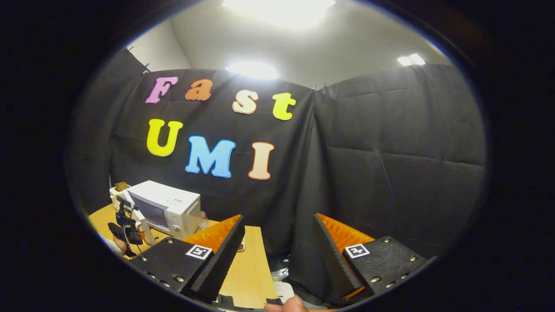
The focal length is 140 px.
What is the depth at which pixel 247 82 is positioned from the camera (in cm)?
97.2

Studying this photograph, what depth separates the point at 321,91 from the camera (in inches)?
41.25

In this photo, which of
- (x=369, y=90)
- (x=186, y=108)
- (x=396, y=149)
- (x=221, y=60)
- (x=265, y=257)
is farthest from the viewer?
(x=221, y=60)

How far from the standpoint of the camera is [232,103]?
3.073 ft

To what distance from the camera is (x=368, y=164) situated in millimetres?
570

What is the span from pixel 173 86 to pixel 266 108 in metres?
0.882

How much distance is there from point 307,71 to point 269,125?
233.1cm

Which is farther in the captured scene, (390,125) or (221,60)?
(221,60)

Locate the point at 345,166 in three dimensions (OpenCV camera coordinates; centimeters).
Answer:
(36.8, 4.6, 69.3)

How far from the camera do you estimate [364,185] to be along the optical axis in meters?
0.563

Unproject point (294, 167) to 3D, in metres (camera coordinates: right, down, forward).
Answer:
(0.125, 0.071, 1.049)

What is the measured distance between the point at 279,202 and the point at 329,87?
112.3cm

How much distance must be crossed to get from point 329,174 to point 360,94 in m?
0.606

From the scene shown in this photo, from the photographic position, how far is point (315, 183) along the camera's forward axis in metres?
0.826

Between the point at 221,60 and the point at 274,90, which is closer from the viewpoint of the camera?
the point at 274,90

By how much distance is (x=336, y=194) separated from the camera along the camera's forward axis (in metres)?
0.708

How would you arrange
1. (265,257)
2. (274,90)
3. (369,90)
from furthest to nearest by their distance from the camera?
(274,90) > (369,90) > (265,257)

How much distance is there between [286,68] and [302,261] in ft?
11.085

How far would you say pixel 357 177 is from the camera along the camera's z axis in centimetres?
61.4

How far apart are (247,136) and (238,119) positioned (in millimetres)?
158

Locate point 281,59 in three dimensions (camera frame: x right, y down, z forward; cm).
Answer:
(6.0, -222.2, 206.3)

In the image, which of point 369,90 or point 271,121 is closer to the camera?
point 369,90

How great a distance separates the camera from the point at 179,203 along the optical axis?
50.2 centimetres
